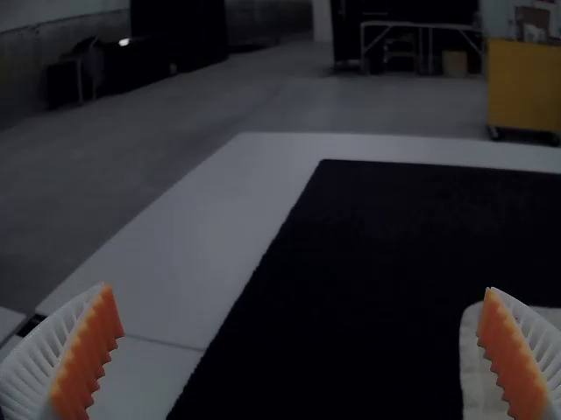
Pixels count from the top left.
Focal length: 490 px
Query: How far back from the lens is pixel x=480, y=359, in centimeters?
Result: The camera is 38.6cm from pixel x=480, y=359.
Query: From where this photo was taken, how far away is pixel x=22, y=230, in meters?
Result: Approximately 2.486m.
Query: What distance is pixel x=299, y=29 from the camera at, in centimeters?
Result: Roughly 837.0cm.
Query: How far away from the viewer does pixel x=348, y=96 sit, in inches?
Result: Pixel x=348, y=96 sits about 196.3in away.
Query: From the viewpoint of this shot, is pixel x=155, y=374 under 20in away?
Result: Yes
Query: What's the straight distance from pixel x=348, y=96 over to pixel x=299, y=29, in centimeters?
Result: Best guess: 408.3cm.
